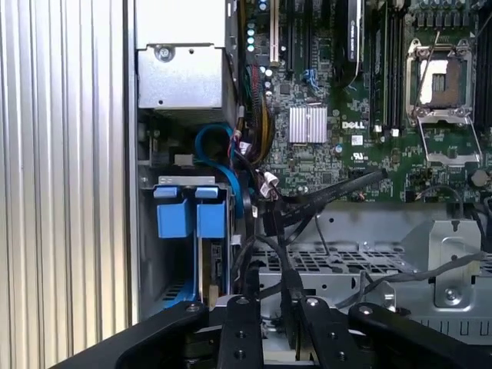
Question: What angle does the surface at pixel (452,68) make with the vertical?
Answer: 86°

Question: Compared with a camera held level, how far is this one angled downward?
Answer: 87°

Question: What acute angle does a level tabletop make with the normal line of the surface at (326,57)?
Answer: 87°

